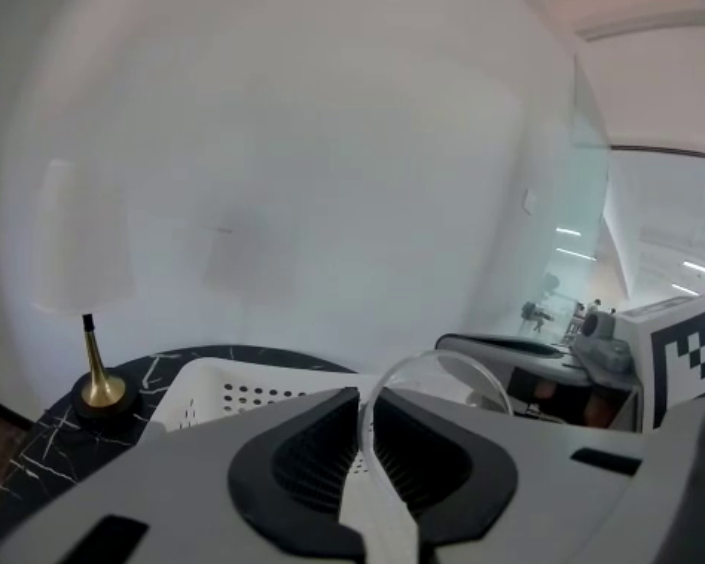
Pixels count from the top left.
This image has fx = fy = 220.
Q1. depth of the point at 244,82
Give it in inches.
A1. Roughly 15.1 in from the viewpoint.

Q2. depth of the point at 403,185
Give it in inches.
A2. Roughly 23.1 in from the viewpoint.

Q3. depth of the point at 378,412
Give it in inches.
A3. Roughly 3.8 in from the viewpoint.

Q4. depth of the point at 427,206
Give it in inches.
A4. Roughly 24.9 in from the viewpoint.

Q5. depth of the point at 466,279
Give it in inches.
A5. Roughly 30.5 in from the viewpoint.

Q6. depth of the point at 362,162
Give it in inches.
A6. Roughly 21.0 in from the viewpoint.

